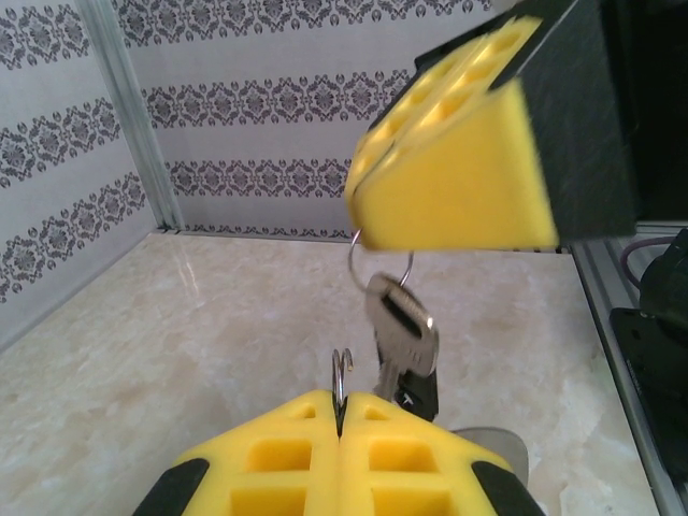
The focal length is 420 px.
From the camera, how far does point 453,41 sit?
0.14 meters

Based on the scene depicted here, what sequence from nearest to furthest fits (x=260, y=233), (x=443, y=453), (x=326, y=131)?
(x=443, y=453), (x=326, y=131), (x=260, y=233)

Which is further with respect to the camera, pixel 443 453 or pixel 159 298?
pixel 159 298

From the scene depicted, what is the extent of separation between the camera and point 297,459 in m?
0.07

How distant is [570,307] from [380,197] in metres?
0.49

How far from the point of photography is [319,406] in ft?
0.28

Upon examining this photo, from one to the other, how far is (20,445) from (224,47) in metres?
0.58

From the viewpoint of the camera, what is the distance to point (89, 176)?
69.4 cm

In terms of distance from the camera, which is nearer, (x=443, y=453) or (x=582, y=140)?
(x=443, y=453)

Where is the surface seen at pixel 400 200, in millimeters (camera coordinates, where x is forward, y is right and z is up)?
(89, 13, 13)

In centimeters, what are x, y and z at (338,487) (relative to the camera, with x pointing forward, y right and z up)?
(5.8, 0.0, -3.1)

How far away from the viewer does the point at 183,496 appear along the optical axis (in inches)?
2.18

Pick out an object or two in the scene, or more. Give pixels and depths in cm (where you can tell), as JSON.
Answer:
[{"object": "keyring", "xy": [358, 261]}, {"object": "keys", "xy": [403, 333], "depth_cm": 10.3}]

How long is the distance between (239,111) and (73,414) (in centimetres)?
50.5

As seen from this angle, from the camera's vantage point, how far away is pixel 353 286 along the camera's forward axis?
57.8 centimetres

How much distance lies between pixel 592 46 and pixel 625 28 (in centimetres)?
2.5

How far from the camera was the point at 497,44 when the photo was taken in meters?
0.10

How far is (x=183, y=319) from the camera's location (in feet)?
1.82
